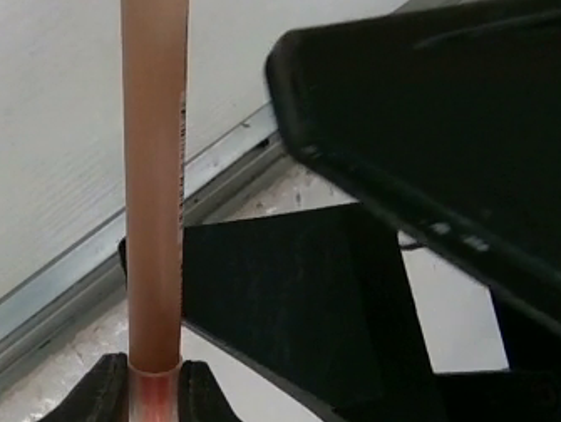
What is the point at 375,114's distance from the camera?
0.07 meters

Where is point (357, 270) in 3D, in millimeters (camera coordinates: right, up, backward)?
(20, -16, -175)

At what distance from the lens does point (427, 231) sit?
0.233 feet

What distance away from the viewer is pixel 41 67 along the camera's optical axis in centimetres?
28.0

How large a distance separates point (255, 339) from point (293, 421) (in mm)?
376

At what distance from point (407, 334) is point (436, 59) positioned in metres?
0.12

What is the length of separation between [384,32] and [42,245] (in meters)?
0.28

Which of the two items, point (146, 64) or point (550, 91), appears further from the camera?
point (146, 64)

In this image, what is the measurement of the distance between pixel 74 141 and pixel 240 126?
4.06 inches

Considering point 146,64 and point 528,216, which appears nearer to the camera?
point 528,216

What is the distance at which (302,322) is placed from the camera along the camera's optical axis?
164 mm

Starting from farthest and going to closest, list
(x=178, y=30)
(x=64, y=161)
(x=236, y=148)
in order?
(x=236, y=148) → (x=64, y=161) → (x=178, y=30)

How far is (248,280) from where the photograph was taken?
16.1cm

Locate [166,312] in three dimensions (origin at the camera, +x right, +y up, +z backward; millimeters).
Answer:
(-22, -20, -127)

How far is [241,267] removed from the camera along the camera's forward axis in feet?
0.53

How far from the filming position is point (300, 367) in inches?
6.32

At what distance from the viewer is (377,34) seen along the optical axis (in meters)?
0.07

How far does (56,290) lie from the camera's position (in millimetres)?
335

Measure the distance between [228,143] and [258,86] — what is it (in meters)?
0.04

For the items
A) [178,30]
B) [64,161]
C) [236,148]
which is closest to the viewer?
[178,30]

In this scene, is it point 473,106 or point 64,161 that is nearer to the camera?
point 473,106

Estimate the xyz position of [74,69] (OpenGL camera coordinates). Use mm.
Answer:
(-92, 64, -292)

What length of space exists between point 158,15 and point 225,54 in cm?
24.8
